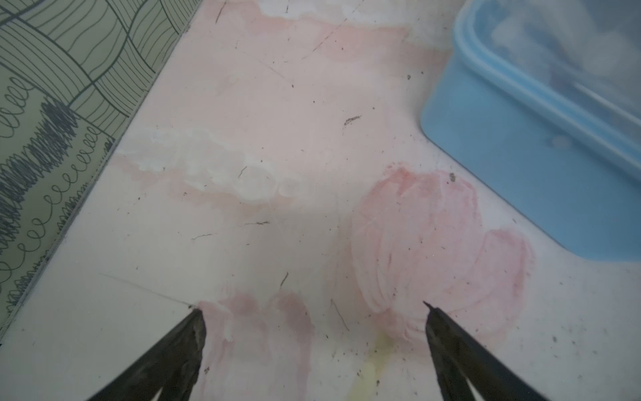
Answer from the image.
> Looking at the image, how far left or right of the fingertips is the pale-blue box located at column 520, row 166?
right: 4.4 in
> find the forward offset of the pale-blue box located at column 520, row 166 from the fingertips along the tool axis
2.1 in
